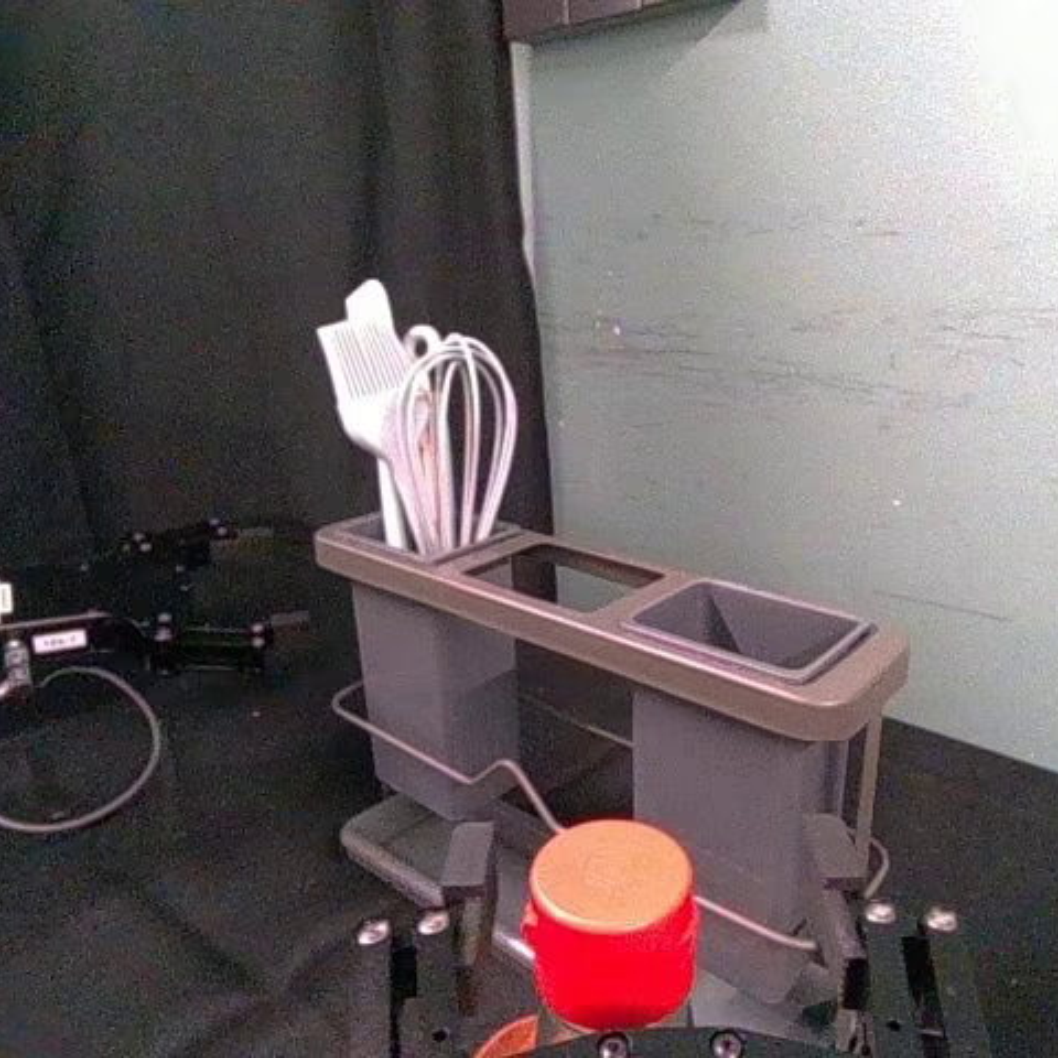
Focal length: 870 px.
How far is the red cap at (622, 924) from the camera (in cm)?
15.0
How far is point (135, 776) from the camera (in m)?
0.466
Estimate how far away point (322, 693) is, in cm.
54.2
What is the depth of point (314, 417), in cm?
86.8
